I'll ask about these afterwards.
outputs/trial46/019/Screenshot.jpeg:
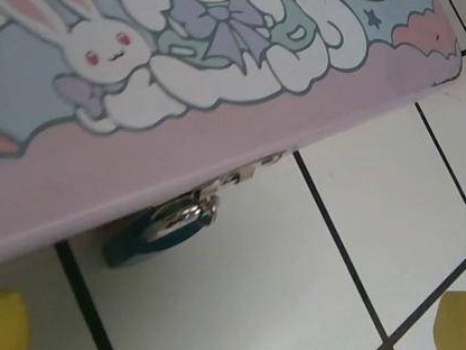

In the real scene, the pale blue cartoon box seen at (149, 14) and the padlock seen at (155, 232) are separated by 5 centimeters, point to point.
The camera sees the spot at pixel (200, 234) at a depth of 15 centimeters.
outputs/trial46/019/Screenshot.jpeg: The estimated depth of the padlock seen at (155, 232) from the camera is 11 centimeters.
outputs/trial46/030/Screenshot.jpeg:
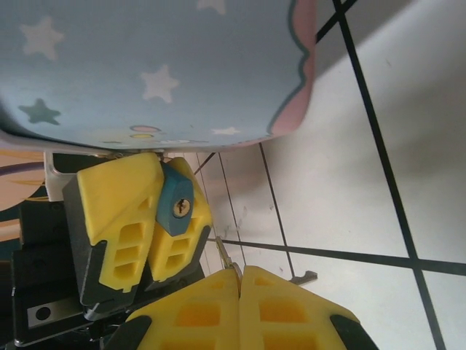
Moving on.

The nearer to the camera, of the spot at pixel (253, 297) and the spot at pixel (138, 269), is the spot at pixel (253, 297).
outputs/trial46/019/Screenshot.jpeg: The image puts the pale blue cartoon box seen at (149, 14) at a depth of 7 centimeters.
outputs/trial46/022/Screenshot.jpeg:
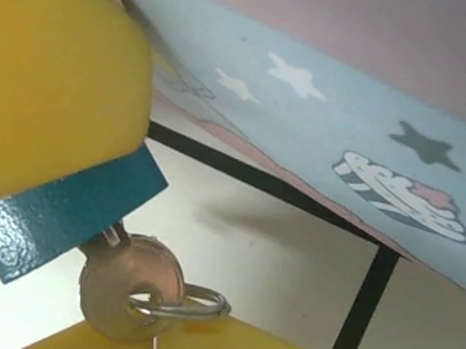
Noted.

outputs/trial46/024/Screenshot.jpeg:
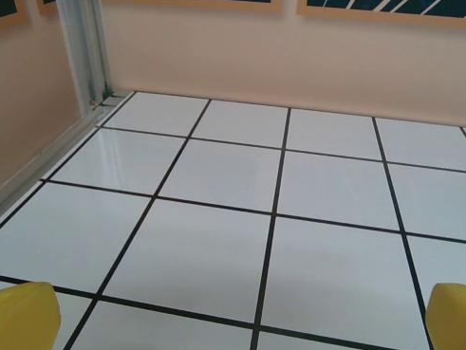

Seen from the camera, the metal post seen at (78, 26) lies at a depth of 46 centimeters.
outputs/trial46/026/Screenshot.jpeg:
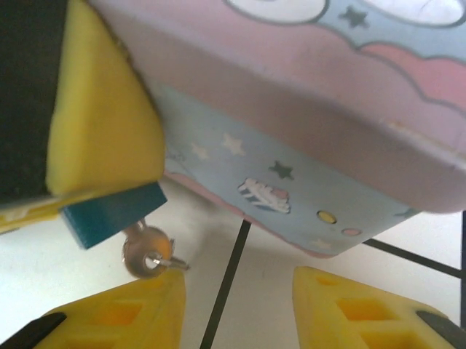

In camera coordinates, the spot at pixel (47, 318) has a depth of 6 centimeters.
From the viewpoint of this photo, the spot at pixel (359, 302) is 7 centimeters away.
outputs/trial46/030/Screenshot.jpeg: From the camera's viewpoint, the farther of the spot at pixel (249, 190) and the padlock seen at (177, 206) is the spot at pixel (249, 190).
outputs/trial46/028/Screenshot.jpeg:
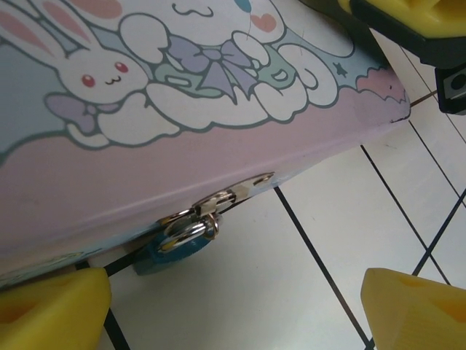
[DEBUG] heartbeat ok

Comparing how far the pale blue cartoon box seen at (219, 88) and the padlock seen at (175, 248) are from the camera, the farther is the padlock.
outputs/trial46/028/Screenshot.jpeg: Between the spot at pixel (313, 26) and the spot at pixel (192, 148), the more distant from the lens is the spot at pixel (313, 26).
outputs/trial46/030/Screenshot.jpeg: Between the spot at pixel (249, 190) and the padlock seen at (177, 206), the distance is 13 centimeters.
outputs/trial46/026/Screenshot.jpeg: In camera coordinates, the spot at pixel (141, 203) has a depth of 7 centimeters.
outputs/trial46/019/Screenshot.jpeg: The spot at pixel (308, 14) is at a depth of 10 centimeters.
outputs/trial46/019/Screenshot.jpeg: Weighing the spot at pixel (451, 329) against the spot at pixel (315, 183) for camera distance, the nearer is the spot at pixel (451, 329).
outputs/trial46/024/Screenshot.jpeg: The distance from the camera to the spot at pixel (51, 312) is 9 centimeters.
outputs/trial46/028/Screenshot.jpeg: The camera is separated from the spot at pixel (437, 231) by 23 centimeters.
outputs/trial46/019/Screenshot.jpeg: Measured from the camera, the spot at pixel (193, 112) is 7 centimeters away.
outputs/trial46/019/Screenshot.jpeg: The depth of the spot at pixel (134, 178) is 6 centimeters.
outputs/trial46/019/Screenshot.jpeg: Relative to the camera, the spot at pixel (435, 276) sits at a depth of 21 centimeters.
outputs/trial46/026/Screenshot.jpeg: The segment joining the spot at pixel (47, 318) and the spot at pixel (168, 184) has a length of 7 centimeters.
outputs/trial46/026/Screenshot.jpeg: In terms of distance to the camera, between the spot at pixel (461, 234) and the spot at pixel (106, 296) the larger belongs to the spot at pixel (461, 234).
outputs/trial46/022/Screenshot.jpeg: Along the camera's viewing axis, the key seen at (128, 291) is 8 centimeters out.
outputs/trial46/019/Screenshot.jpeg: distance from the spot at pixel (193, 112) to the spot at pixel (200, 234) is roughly 8 centimeters
